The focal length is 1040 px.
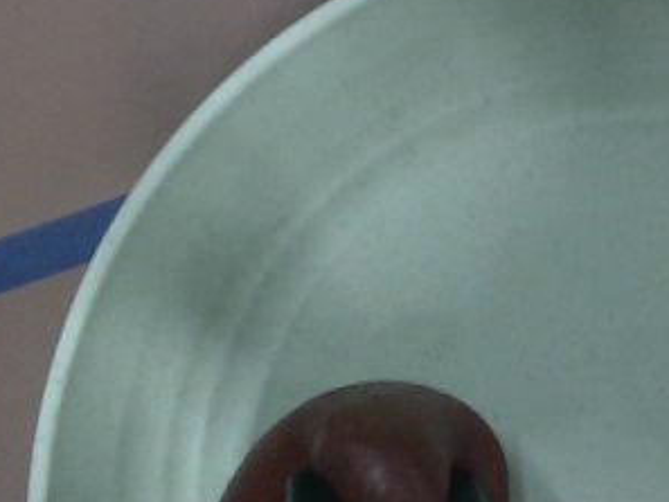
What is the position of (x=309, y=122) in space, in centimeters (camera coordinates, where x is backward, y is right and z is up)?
(-19.2, -0.5, 2.4)

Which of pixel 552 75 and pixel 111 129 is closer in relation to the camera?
pixel 552 75

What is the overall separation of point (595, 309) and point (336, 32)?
7.1cm

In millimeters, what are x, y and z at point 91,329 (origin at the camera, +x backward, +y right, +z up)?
(-190, -44, -14)

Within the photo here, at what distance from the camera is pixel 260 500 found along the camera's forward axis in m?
0.168

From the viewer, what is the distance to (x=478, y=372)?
0.666 ft

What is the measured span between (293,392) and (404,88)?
6.3 centimetres

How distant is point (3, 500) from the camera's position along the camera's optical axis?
0.721 feet

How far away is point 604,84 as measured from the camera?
0.637 ft

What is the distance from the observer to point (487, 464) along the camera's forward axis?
175mm

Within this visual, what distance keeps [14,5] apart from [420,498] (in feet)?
0.449

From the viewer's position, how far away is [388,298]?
0.205 m

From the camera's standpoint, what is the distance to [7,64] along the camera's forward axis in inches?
8.59

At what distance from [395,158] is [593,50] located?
0.137 ft

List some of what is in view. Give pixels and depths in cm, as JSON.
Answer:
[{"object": "brown bun", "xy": [354, 440], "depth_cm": 15.6}]

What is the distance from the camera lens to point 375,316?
205mm
